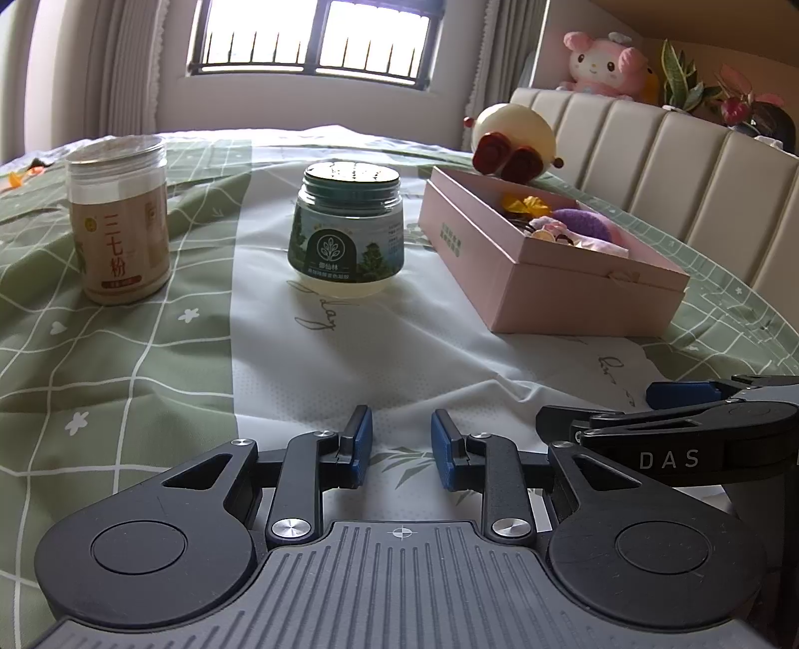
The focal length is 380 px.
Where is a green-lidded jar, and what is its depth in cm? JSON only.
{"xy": [346, 230], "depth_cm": 22.6}
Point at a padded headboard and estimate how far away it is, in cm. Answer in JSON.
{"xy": [673, 149], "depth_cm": 61.1}
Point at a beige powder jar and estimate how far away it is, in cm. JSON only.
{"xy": [119, 219], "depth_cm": 16.9}
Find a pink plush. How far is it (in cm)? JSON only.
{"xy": [606, 62], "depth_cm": 97.1}
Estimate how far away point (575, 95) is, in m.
0.901
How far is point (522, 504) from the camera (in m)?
0.067
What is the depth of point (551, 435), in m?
0.160
